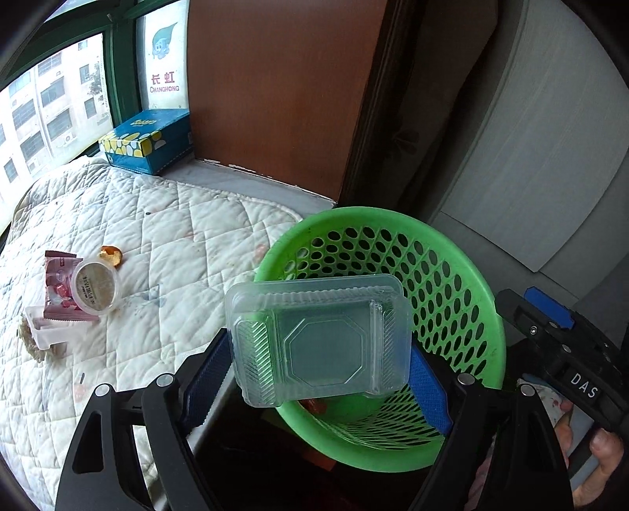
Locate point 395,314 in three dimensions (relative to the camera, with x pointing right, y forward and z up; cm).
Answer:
(3.6, 10.2, -2.1)

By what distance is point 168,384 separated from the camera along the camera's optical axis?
0.065 metres

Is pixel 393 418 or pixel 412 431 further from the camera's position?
pixel 393 418

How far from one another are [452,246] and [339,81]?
244mm

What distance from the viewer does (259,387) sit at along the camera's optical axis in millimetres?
98

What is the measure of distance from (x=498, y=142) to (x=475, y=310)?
366 mm

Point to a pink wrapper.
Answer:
(59,283)

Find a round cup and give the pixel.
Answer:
[96,287]

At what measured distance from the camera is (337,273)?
339mm

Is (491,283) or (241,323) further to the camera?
(491,283)

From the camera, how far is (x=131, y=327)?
20.4 centimetres

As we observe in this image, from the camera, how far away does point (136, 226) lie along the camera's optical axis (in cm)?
28.6

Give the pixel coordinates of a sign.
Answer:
(165, 55)

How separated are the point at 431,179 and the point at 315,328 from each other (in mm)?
639

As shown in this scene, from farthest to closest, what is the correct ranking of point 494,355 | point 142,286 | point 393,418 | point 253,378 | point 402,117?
point 402,117 > point 393,418 > point 142,286 > point 494,355 > point 253,378

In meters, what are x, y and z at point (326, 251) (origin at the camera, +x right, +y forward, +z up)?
(0.015, 0.289, 0.019)

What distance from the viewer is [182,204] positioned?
321 mm

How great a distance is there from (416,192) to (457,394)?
2.292 feet

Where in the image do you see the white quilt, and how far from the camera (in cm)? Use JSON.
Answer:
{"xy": [157, 220], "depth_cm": 29.5}

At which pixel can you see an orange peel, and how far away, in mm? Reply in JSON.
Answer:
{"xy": [111, 254], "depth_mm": 235}

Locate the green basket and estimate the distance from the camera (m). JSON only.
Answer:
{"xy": [461, 258], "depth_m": 0.259}

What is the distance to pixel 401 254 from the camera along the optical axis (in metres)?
0.308

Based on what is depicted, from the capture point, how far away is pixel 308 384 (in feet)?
0.327
